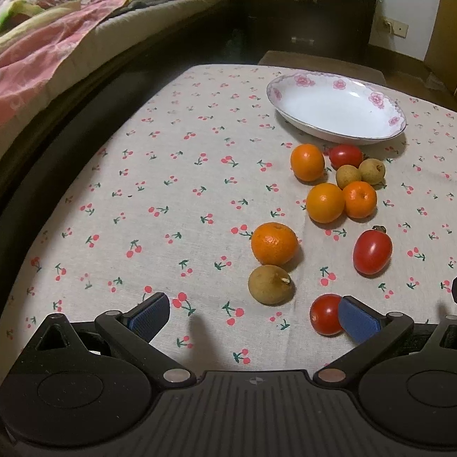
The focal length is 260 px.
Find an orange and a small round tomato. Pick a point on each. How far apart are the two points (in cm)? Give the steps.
Orange: at (326, 200), depth ≈ 20.8 cm
Small round tomato: at (323, 311), depth ≈ 16.3 cm
Gap across the image ≈ 7.9 cm
Depth gap = 20.8 − 16.3 = 4.5 cm
Total distance = √(gap across the image² + depth gap²) = √(7.9² + 4.5²) = 9.1 cm
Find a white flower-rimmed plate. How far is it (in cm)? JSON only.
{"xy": [335, 108], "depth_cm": 32.7}
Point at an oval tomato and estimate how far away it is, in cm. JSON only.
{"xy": [343, 154], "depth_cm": 24.8}
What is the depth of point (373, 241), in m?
0.186
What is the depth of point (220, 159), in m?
0.268
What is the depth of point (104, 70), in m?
0.282
